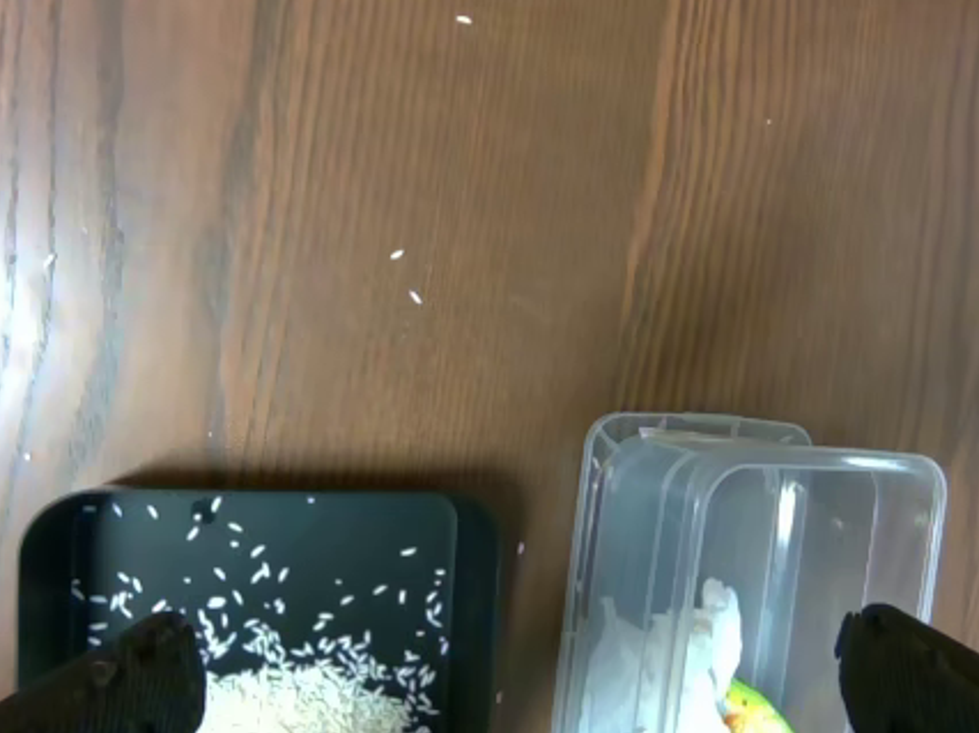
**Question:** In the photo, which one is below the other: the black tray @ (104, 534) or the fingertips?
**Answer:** the fingertips

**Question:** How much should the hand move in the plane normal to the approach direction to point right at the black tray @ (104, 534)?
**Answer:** left 17.5 centimetres, down 12.4 centimetres

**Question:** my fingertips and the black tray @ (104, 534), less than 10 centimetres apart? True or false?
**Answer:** false

